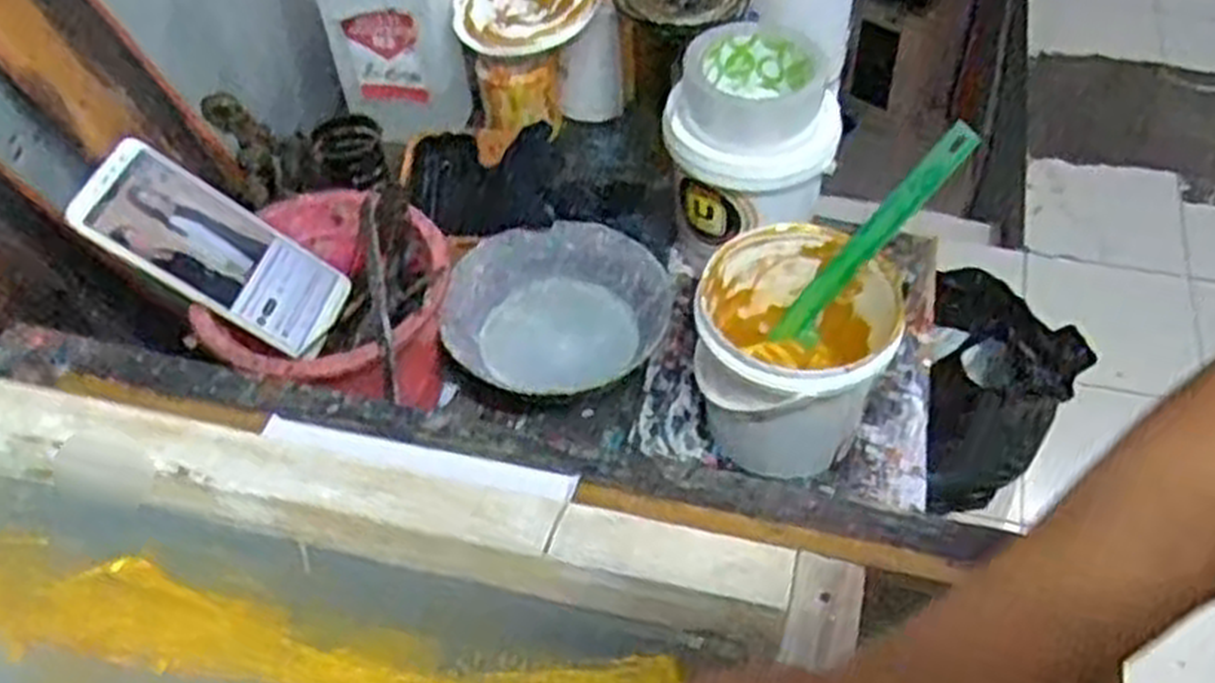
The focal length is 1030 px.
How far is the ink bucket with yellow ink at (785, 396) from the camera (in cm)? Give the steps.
Edge pixels: (798, 222), (798, 479)
Physical span parallel to the image plane ≈ 16.9 cm
Span in the image = 479 - 222 = 257 px
Distance = focal length · physical span / span in the image = 1030 · 16.9 / 257 = 67.7 cm
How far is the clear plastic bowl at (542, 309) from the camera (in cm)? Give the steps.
Edge pixels: (441, 310), (671, 310)
Physical span parallel to the image plane ≈ 16.7 cm
Span in the image = 671 - 441 = 230 px
Distance = focal length · physical span / span in the image = 1030 · 16.7 / 230 = 74.8 cm
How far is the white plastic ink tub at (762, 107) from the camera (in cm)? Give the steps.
Edge pixels: (663, 110), (840, 110)
Physical span parallel to the image plane ≈ 12.5 cm
Span in the image = 840 - 663 = 177 px
Distance = focal length · physical span / span in the image = 1030 · 12.5 / 177 = 72.7 cm
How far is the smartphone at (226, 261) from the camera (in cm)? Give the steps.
Edge pixels: (92, 174), (331, 329)
Physical span parallel to the image plane ≈ 17.5 cm
Span in the image = √((331 - 92)² + (329 - 174)²) = 285 px
Distance = focal length · physical span / span in the image = 1030 · 17.5 / 285 = 63.2 cm
